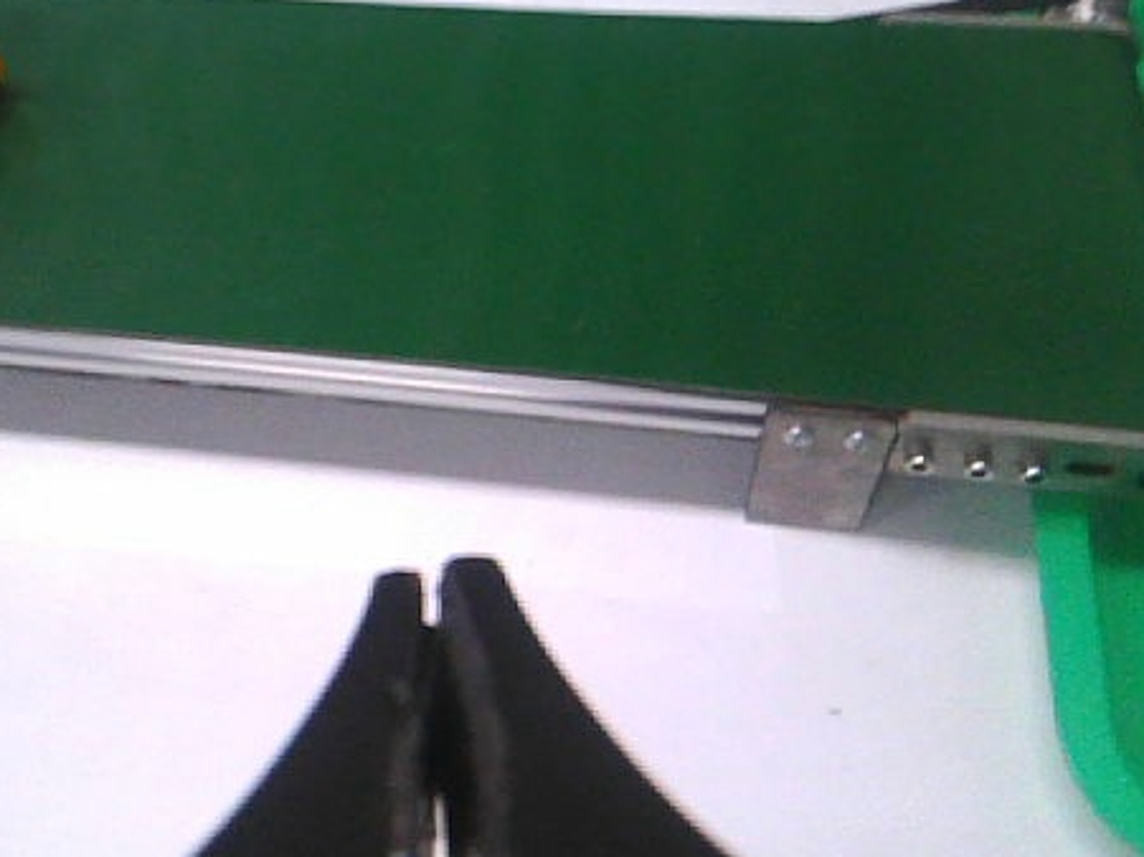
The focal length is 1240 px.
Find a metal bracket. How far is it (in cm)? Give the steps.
Location: (823, 457)
Endpoints: (756, 460), (880, 474)
Size in pixels = sqrt((880 - 756)**2 + (474 - 460)**2) = 125 px
Physical size ~ 3.3 cm
Distance from the camera = focal length * physical size / size in pixels = 1240 * 3.3 / 125 = 32.7 cm
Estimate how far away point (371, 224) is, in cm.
37.5
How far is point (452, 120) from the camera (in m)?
0.395
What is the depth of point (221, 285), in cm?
36.7
